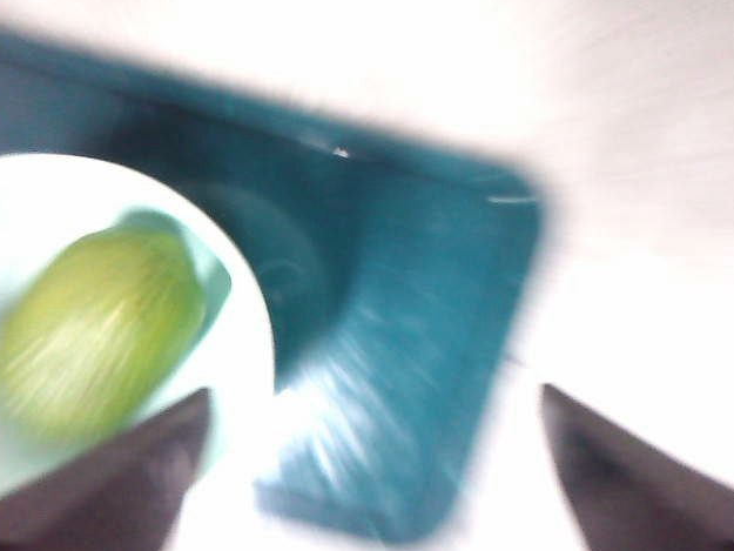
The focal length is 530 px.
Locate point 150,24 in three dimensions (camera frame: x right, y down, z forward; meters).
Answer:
(-0.074, -0.087, 0.184)

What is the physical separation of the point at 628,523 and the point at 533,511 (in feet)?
0.46

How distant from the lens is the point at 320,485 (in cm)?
21.1

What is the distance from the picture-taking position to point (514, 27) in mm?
182

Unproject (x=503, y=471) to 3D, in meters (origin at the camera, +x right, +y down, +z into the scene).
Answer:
(0.054, 0.078, 0.212)

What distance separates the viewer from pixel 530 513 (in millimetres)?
214

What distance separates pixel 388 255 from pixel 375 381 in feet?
0.16

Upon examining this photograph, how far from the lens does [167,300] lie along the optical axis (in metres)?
0.16

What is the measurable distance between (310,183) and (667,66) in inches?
5.17

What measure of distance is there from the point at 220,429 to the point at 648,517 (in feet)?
0.44

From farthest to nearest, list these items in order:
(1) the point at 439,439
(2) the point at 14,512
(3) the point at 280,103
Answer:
(1) the point at 439,439, (3) the point at 280,103, (2) the point at 14,512

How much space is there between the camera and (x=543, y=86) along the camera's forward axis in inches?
7.30

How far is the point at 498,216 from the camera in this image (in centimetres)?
19.2

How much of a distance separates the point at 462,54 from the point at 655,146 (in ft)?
0.25

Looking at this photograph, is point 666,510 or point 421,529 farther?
point 421,529

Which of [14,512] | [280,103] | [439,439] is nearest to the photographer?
[14,512]

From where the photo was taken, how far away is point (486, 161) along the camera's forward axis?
0.614ft

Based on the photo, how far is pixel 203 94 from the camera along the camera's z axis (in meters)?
0.18

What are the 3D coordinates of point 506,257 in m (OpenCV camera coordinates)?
(0.051, -0.006, 0.194)

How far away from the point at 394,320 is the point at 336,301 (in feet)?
0.07

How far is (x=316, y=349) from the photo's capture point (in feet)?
0.66

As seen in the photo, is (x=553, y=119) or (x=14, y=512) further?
(x=553, y=119)
